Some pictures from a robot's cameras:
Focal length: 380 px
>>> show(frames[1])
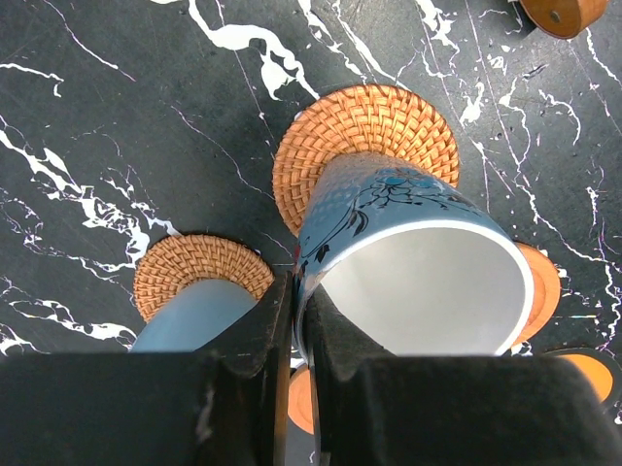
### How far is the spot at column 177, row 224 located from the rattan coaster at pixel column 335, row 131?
about 114 millimetres

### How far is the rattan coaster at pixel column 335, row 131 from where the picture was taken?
about 207 millimetres

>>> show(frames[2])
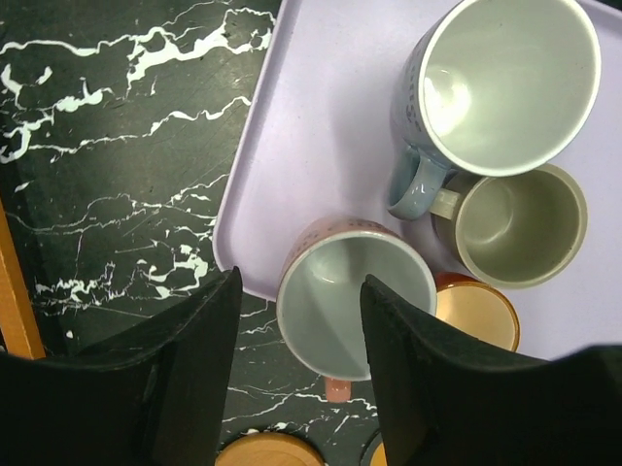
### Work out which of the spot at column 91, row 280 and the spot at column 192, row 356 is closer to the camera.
the spot at column 192, row 356

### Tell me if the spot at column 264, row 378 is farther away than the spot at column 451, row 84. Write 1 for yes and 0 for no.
1

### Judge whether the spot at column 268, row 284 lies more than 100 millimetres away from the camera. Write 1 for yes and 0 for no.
1

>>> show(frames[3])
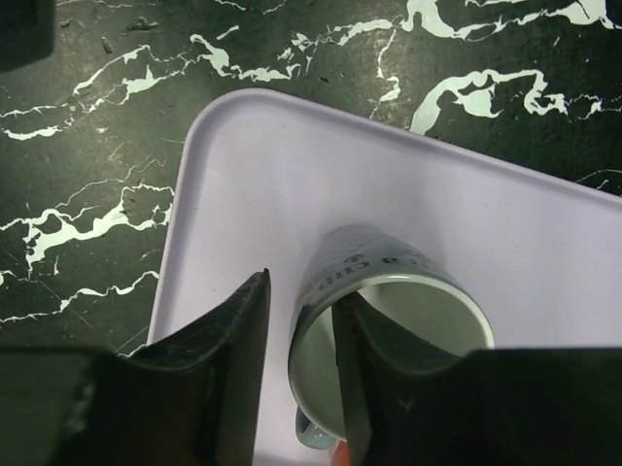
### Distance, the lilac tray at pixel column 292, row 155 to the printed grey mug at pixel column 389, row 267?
about 92 millimetres

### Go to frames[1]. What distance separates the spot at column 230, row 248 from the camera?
about 241 millimetres

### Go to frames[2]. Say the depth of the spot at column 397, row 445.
about 96 millimetres

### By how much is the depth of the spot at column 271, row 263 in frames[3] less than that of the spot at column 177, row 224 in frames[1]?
32 millimetres

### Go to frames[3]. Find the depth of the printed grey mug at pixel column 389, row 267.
about 120 millimetres

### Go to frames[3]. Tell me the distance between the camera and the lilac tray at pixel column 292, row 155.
about 190 millimetres

